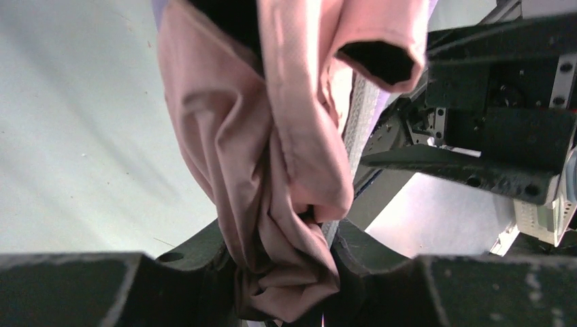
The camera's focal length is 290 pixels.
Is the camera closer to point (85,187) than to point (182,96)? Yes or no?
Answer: No.
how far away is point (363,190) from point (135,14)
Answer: The straight-line distance between point (135,14) and point (363,190) is 34.6 cm.
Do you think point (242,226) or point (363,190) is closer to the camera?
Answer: In the comparison between point (242,226) and point (363,190), the closer to the camera is point (242,226).
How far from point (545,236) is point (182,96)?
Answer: Point (182,96) and point (545,236) sit about 93.9 cm from each other.
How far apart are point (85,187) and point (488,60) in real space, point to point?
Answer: The Euclidean distance from point (85,187) to point (488,60) measures 32.5 cm.
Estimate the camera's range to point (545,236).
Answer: The depth of point (545,236) is 71.4 cm.
